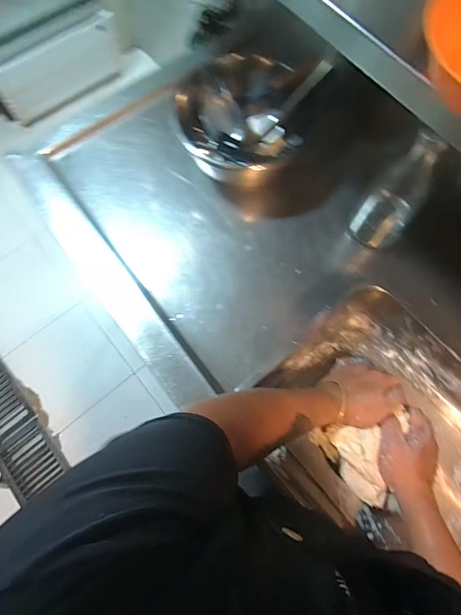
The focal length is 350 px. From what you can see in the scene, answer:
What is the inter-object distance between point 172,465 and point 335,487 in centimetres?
42.0

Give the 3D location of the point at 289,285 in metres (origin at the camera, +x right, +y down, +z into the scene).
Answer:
(0.111, -0.041, 0.653)

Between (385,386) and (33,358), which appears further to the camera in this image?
(33,358)

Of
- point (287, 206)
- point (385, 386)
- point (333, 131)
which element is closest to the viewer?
point (385, 386)

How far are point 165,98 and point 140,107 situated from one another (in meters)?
0.059

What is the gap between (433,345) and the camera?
0.550 m

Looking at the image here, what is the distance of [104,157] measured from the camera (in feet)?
2.471

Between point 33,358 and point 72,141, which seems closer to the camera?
point 72,141

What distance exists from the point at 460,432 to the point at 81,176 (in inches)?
34.34

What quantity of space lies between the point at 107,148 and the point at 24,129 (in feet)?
4.449

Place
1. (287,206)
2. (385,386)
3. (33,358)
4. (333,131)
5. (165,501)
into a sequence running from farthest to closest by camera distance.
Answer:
1. (33,358)
2. (287,206)
3. (333,131)
4. (385,386)
5. (165,501)

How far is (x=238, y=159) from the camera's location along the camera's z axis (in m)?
0.700

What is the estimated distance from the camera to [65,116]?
1.777 m

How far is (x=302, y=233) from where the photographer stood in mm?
704

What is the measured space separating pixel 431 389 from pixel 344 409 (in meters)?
0.214

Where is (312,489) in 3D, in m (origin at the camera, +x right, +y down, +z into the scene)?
(0.129, 0.284, 0.549)

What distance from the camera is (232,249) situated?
0.689 metres

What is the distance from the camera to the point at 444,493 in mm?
557

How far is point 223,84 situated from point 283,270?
381mm

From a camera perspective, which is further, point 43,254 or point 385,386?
point 43,254

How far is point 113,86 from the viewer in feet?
5.930

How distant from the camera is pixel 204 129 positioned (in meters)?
0.732

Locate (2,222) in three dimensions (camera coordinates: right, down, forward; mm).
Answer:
(-1069, -400, 1640)
